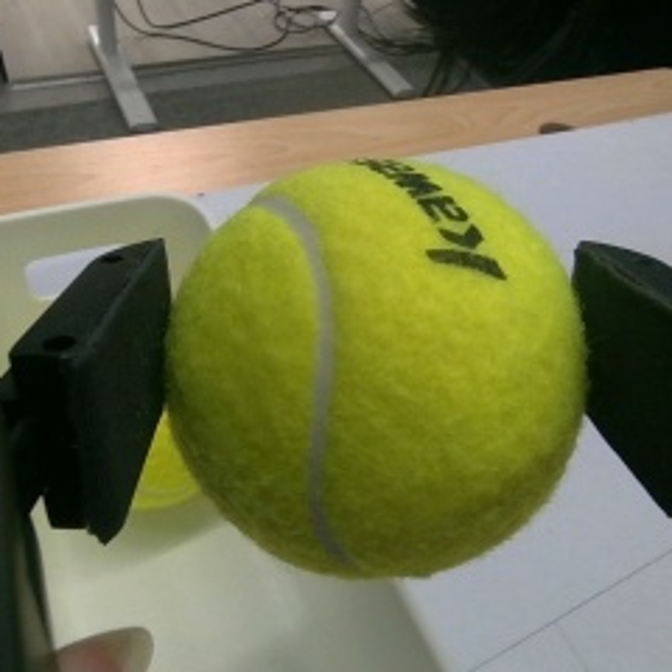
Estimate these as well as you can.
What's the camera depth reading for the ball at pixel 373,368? 65 millimetres
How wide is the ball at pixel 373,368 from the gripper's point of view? 55 millimetres
